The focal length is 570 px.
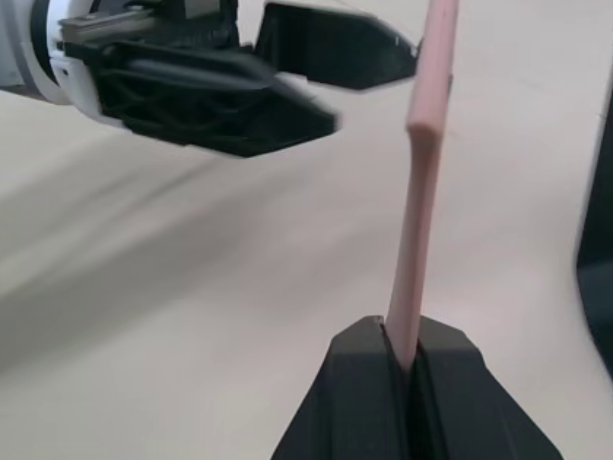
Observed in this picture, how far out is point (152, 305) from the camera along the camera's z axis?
0.293 metres

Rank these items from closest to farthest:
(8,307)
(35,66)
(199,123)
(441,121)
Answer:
(441,121) < (199,123) < (35,66) < (8,307)

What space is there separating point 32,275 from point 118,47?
194mm

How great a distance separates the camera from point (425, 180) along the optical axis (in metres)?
0.072

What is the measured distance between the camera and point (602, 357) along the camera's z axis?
215 mm

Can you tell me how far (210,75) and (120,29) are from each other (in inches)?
1.73

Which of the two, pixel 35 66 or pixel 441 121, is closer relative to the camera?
pixel 441 121

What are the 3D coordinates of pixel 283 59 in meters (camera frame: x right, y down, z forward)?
(-0.009, -0.071, 0.249)

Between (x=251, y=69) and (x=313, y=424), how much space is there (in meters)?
0.125

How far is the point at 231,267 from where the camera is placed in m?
0.299

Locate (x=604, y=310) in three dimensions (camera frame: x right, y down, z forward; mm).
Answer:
(119, 32, 221)

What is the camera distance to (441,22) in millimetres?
84

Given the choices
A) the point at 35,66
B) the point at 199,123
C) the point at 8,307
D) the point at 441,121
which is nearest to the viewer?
the point at 441,121

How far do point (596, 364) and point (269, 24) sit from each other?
19.0 centimetres

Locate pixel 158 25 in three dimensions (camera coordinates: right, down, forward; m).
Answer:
(-0.051, -0.071, 0.209)

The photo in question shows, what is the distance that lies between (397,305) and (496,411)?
20 millimetres

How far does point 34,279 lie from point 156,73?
0.200 metres

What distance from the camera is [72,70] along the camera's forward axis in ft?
0.691

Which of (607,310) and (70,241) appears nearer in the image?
(607,310)

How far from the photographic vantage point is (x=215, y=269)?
0.302 m

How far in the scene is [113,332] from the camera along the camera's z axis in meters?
0.286

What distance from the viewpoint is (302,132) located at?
17.2cm
